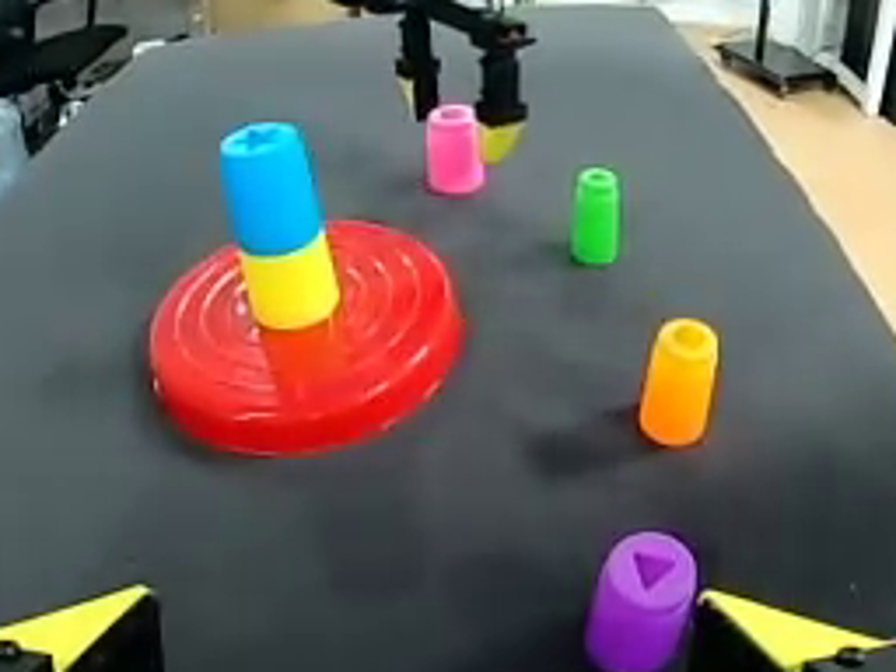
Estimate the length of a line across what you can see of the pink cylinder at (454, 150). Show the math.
True size ≈ 6.2 cm
Opposite edges: (451, 106), (457, 193)
Size in the image = √((457 − 451)² + (193 − 106)²) = 87 px
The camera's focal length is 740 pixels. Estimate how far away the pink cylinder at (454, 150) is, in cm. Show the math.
Distance from the camera = focal length × true size / size in the image = 740 × 6.2 / 87 = 52.7 cm
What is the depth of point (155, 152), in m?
0.626
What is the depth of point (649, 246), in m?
0.452
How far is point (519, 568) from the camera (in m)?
0.286
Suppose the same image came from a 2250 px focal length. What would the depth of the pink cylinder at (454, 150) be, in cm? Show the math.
Distance from the camera = focal length × true size / size in the image = 2250 × 6.2 / 87 = 160.3 cm
